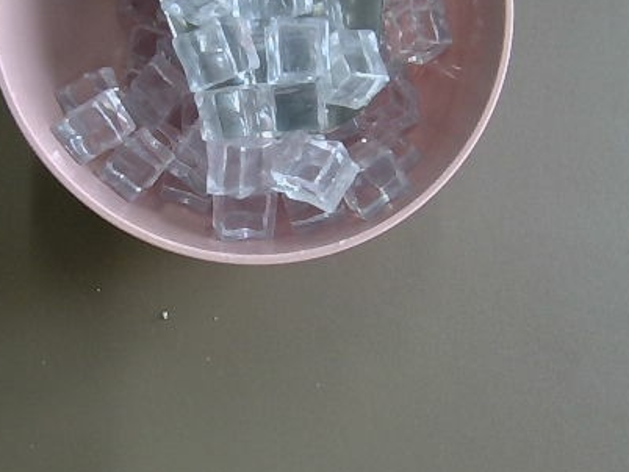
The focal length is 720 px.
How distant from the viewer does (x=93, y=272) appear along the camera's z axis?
0.349 metres

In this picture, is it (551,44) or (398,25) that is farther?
(551,44)

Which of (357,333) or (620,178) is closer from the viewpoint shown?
(357,333)

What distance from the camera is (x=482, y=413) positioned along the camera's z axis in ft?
1.225

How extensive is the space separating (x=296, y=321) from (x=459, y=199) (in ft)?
0.343

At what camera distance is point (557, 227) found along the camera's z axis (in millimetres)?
385

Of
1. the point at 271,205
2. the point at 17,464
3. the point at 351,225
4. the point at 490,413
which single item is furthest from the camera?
the point at 490,413

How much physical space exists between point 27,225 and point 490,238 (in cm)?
23.3

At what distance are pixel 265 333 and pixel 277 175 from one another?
10.8 centimetres

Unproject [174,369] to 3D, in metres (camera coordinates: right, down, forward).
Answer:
(-0.069, 0.066, 0.352)

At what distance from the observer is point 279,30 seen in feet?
0.909

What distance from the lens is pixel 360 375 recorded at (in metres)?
0.366

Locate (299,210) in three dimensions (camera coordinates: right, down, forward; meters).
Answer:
(-0.007, -0.011, 0.316)

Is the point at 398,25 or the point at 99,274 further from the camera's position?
the point at 99,274

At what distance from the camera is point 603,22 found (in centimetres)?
39.6

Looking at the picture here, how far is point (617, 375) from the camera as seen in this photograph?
38.5 cm

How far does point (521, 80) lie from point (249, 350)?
0.198m

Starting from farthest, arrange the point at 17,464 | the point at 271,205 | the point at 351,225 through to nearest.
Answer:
1. the point at 17,464
2. the point at 271,205
3. the point at 351,225

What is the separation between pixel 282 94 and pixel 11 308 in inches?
6.78

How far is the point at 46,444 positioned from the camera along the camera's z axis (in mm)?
341

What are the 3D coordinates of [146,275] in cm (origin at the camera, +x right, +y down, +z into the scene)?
(-8.3, 2.0, 35.3)

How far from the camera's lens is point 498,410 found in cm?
37.5

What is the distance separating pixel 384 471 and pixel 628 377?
0.136 m
